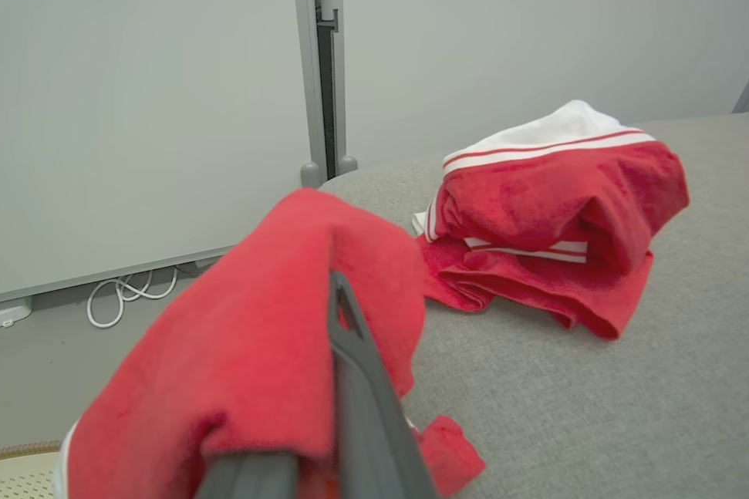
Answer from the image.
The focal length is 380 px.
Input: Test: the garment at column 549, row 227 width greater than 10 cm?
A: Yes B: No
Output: A: Yes
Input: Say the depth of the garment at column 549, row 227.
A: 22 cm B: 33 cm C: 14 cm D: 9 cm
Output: A: 22 cm
